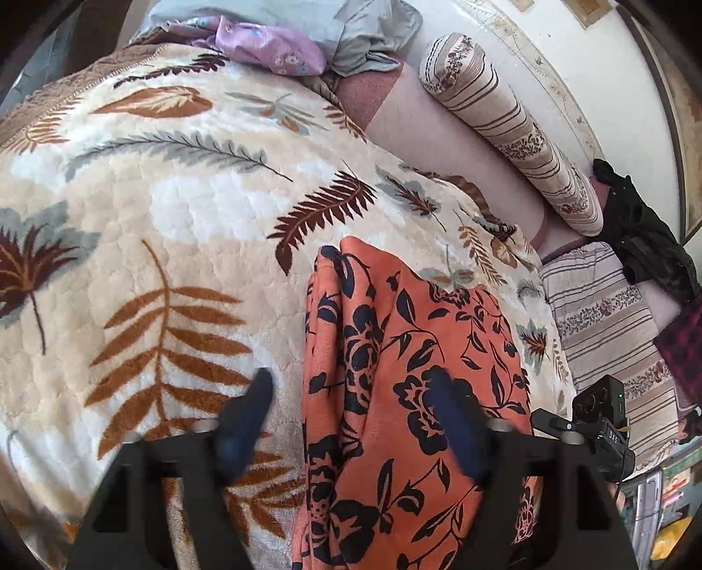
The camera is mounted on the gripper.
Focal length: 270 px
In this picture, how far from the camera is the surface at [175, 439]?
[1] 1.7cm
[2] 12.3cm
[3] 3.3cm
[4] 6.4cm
[4] 6.4cm
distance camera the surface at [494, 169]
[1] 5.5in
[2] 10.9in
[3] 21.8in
[3] 21.8in
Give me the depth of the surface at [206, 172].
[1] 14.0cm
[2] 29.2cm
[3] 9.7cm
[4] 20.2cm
[4] 20.2cm
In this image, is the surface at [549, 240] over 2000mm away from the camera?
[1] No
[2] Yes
[1] No
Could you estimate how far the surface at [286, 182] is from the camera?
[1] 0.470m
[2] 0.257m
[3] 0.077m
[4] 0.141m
[2] 0.257m
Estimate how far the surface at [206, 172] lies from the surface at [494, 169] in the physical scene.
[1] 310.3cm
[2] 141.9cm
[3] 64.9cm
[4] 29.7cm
[3] 64.9cm
